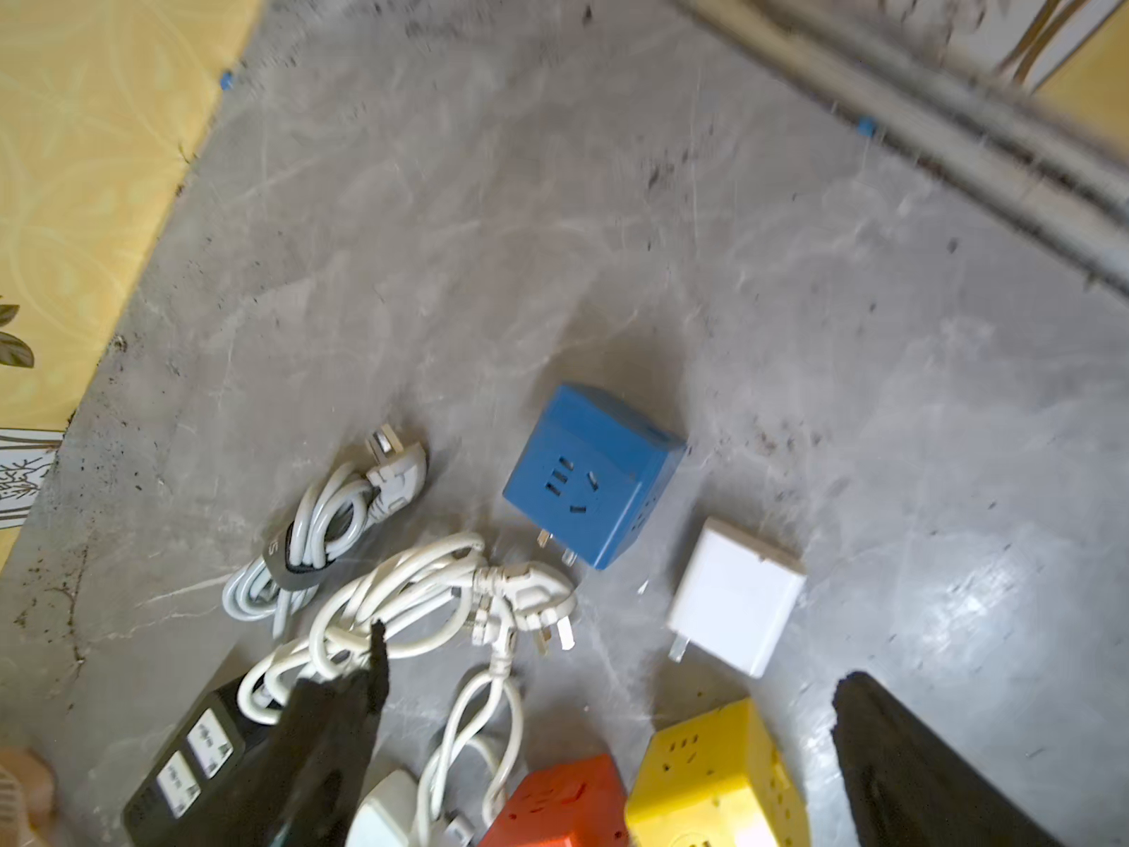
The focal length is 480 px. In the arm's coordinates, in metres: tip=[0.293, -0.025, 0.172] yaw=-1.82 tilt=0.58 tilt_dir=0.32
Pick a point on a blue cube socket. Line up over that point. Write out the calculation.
Blue cube socket: pixel (595, 466)
Going straight down, the gripper lands at: (695, 548)
Gap right in the picture ≈ -0.038 m
Gap up in the picture ≈ 0.038 m
Picture right, in the arm's axes = (cos(yaw), sin(yaw)) = (cos(-1.82), sin(-1.82)) = (-0.247, -0.969)
Picture up, in the arm's axes = (-sin(yaw), cos(yaw)) = (0.969, -0.247)
Move = gap right × picture right + gap up × picture up = -0.038 × (-0.247, -0.969) + 0.038 × (0.969, -0.247) = (0.046, 0.027) m
Target = tip + move = (0.293, -0.025) + (0.046, 0.027) = (0.339, 0.002) m
Length of the move = √(0.046² + 0.027²) = 0.053 m
Lined up already (within 0.02 m)? 0.053 ≥ 0.02, so no
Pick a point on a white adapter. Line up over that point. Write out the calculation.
White adapter: pixel (741, 584)
Going straight down, the gripper lands at: (695, 548)
Gap right in the picture ≈ 0.021 m
Gap up in the picture ≈ -0.013 m
Picture right, in the arm's axes = (cos(yaw), sin(yaw)) = (cos(-1.82), sin(-1.82)) = (-0.247, -0.969)
Picture up, in the arm's axes = (-sin(yaw), cos(yaw)) = (0.969, -0.247)
Move = gap right × picture right + gap up × picture up = 0.021 × (-0.247, -0.969) + (-0.013) × (0.969, -0.247) = (-0.018, -0.017) m
Target = tip + move = (0.293, -0.025) + (-0.018, -0.017) = (0.275, -0.042) m
Length of the move = √((-0.018)² + (-0.017)²) = 0.025 m
Lined up already (within 0.02 m)? 0.025 ≥ 0.02, so no
